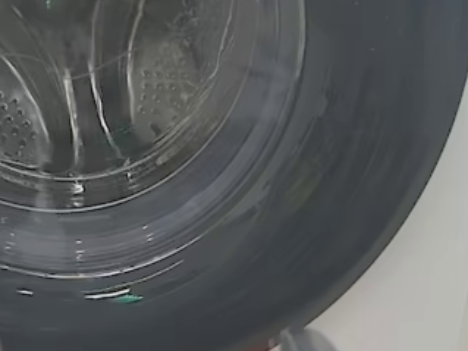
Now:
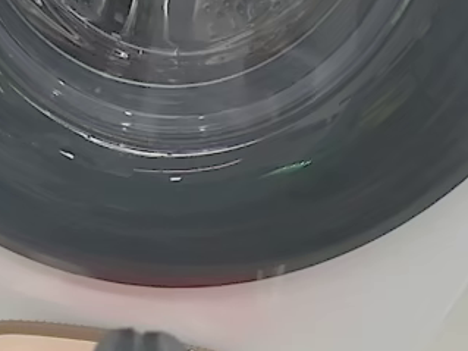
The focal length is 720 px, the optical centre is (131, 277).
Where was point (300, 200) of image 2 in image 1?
[274, 266]
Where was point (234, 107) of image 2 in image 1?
[184, 201]
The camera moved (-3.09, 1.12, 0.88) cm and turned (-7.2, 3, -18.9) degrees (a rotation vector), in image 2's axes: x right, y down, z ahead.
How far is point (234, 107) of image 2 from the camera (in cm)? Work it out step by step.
Match in image 1: (184, 201)
Lens distortion: small
With the camera's turn undone = (184, 201) rotated by (7.2, -3, 18.9) degrees = (185, 125)
Parallax in x = 185 − 234 = -49 px
Pixels from centre = 185 − 131 = 54 px
Depth = (focal length × move right − pixels from centre × move ahead) ÷ parallax = (720 × (-3.09) − 54 × 0.88) ÷ (-49) = (-2224.8 − 47.52) ÷ (-49) = -2272.32 ÷ (-49) = 46.4 cm
